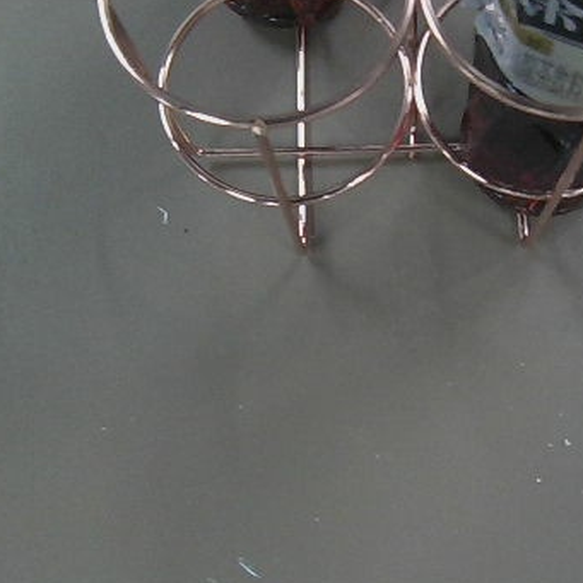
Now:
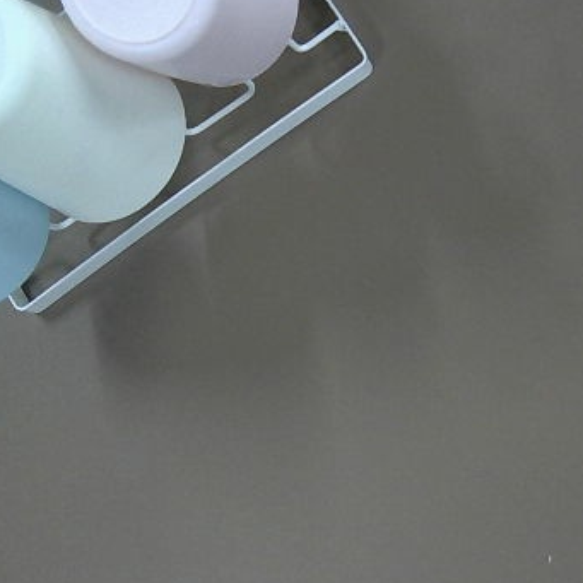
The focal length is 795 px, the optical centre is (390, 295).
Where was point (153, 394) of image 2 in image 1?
out of view
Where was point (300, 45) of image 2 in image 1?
out of view
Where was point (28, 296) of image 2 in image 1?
out of view
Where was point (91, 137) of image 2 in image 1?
out of view
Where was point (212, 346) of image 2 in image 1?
out of view
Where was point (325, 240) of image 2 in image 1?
out of view
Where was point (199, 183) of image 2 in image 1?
out of view
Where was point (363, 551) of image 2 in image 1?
out of view
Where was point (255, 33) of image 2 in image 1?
out of view
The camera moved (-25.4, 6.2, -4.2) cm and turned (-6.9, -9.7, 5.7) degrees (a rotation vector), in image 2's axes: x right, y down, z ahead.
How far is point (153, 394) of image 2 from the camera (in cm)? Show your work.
Same point in image 1: out of view, so can't triangulate
Depth ≈ 41.3 cm
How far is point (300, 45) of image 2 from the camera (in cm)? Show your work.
Same point in image 1: out of view, so can't triangulate
Depth ≈ 42.0 cm
